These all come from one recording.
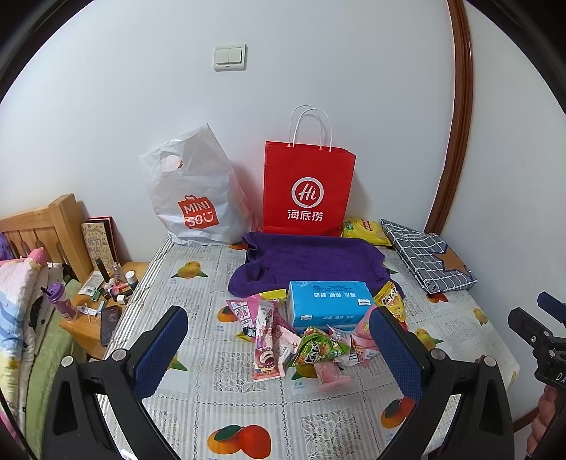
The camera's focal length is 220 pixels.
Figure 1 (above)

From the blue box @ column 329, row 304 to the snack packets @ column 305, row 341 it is 9 centimeters.
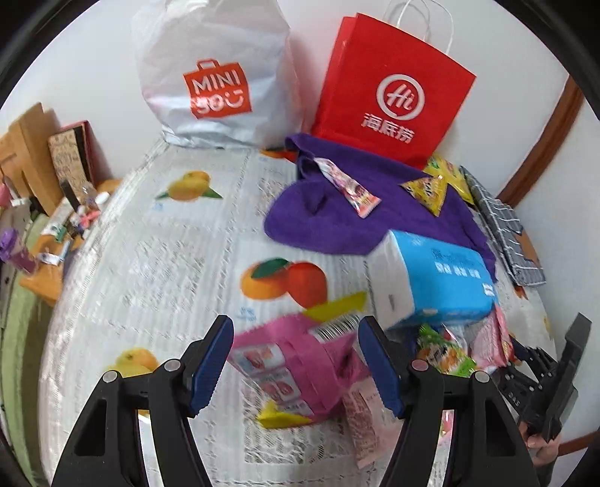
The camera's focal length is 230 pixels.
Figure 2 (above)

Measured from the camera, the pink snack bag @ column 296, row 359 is 12 centimeters away.
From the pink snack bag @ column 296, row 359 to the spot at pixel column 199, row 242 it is 16 centimeters.
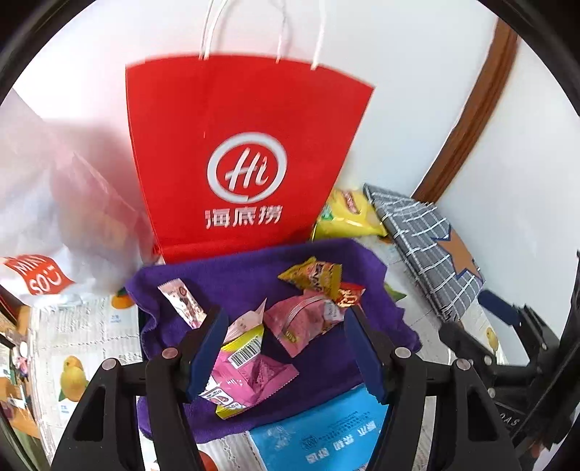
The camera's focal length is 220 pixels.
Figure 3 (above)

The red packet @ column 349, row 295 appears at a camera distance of 30 centimeters.
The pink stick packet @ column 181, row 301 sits 23 centimeters from the camera.
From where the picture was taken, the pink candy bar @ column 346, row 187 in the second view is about 30 centimeters away.
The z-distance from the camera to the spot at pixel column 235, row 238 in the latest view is 29 centimeters.
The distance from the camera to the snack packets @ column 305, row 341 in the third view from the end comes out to 28 centimeters.
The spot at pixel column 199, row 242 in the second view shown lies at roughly 22 centimeters from the camera.
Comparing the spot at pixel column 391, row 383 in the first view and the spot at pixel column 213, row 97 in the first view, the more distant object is the spot at pixel column 213, row 97 in the first view.
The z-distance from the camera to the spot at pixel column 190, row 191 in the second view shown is 26 centimeters.
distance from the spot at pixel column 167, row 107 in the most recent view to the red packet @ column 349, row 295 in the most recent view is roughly 31 centimeters
